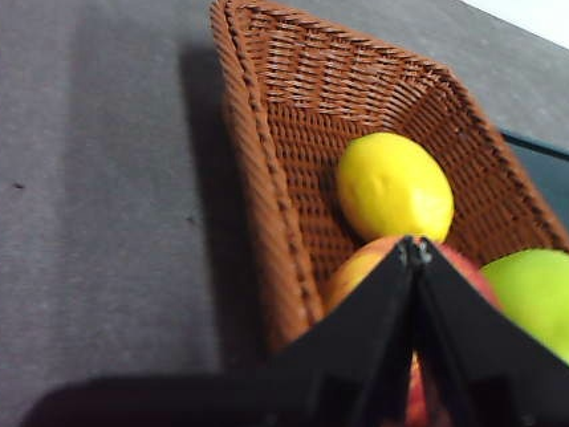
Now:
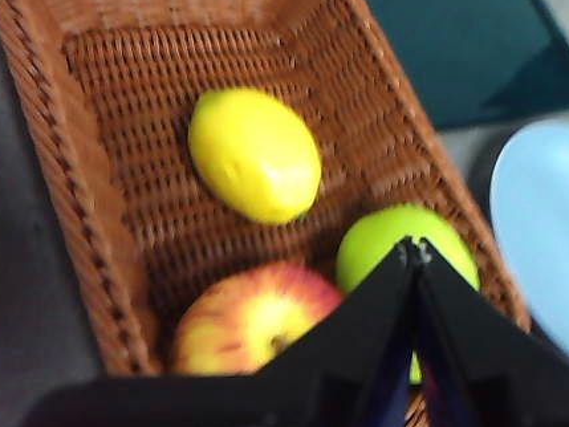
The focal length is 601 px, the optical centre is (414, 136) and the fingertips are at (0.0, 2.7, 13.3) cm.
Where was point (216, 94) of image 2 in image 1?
[369, 135]
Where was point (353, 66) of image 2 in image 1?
[473, 162]
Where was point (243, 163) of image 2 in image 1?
[390, 176]
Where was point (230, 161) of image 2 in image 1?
[378, 175]
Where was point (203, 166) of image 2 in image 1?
[352, 187]
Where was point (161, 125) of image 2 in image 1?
[310, 173]
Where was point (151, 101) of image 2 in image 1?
[302, 156]
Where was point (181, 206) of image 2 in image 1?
[326, 233]
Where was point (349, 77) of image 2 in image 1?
[469, 171]
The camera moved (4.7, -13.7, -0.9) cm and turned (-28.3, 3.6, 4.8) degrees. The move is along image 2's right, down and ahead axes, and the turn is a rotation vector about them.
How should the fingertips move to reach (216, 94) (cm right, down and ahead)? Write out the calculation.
Match in image 1: (369, 135)
Lens distortion: small
Without the rotation = (369, 135) rotated by (28.3, -3.6, -4.8) degrees = (308, -183)
Parallax in y = -183 - 94 = -277 px
Pixels from centre = -183 - 136 = -319 px
Depth = (focal length · move down - pixels from centre · move ahead) / parallax = (601 · (-13.7) - (-319) · (-0.9)) / (-277) = (-8233.7 - 287.1) / (-277) = -8520.8 / (-277) = 30.8 cm
Right of the camera = (x - centre x) · depth / focal length = (216 - 414) · 30.8 / 601 = -10.1 cm
Down from the camera = (y - centre y) · depth / focal length = (94 - 136) · 30.8 / 601 = -2.2 cm
From the fingertips = (right, down, depth) - fingertips = (-10.1, -2.2, 30.8) - (0.0, 2.7, 13.3) = (-10.1, -4.9, 17.5) cm
Between the fingers? no
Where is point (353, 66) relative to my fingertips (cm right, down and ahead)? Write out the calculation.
Match in image 1: (473, 162)
Lens distortion: small
Without the rotation = (473, 162) rotated by (28.3, -3.6, -4.8) degrees = (427, -158)
Parallax in y = -158 - 66 = -224 px
Pixels from centre = -158 - 136 = -294 px
Depth = (focal length · move down - pixels from centre · move ahead) / parallax = (601 · (-13.7) - (-294) · (-0.9)) / (-224) = (-8233.7 - 264.6) / (-224) = -8498.3 / (-224) = 37.9 cm
Right of the camera = (x - centre x) · depth / focal length = (353 - 414) · 37.9 / 601 = -3.8 cm
Down from the camera = (y - centre y) · depth / focal length = (66 - 136) · 37.9 / 601 = -4.4 cm
From the fingertips = (right, down, depth) - fingertips = (-3.8, -4.4, 37.9) - (0.0, 2.7, 13.3) = (-3.8, -7.1, 24.6) cm
Between the fingers? no
